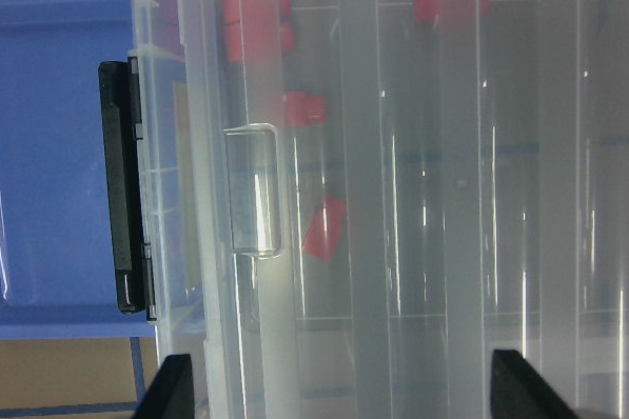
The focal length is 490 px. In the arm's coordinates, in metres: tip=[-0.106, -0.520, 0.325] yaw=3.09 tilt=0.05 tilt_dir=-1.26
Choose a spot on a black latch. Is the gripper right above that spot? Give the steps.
Black latch: at (119, 77)
Where the gripper would land: (322, 224)
Error right in the image ~ -0.133 m
Error up in the image ~ 0.121 m
Image right, in the arm's axes = (cos(yaw), sin(yaw)) = (cos(3.09), sin(3.09)) = (-0.999, 0.052)
Image up, in the arm's axes = (-sin(yaw), cos(yaw)) = (-0.052, -0.999)
Move = error right * image right + error up * image up = -0.133 * (-0.999, 0.052) + 0.121 * (-0.052, -0.999) = (0.127, -0.128) m
Goal = tip + move = (-0.106, -0.520) + (0.127, -0.128) = (0.021, -0.648) m
Distance to move = sqrt(0.127**2 + (-0.128)**2) = 0.180 m
Lined up (within 0.02 m)? 0.180 >= 0.02, so no
